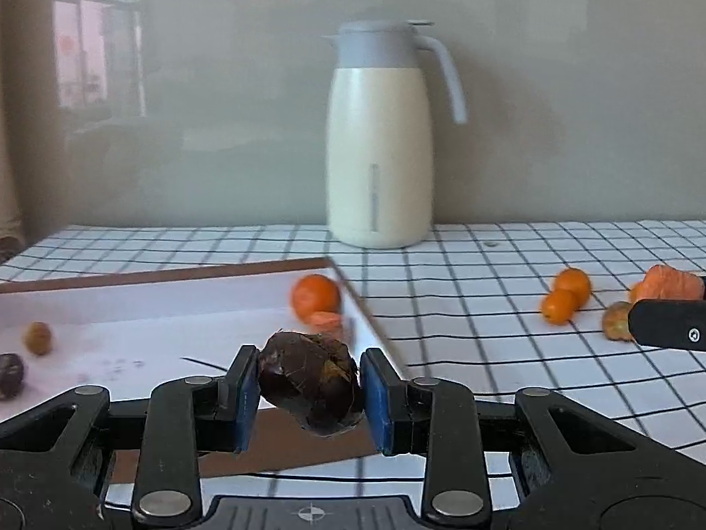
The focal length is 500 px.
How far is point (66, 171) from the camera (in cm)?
75.1
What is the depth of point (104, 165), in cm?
74.2
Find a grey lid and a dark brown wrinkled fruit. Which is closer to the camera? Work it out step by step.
Grey lid: at (377, 45), depth ≈ 54.5 cm
Dark brown wrinkled fruit: at (309, 383), depth ≈ 13.4 cm
Depths: 13.4 < 54.5
Closer: dark brown wrinkled fruit
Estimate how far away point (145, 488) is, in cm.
6.4
